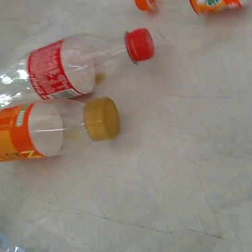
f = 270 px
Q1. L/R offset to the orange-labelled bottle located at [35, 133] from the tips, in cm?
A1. left: 8.2 centimeters

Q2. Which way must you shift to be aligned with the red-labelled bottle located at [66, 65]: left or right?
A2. left

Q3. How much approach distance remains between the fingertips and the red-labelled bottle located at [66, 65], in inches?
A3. 7.3 inches

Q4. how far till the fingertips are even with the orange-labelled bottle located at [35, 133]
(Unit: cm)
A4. 15.0 centimeters

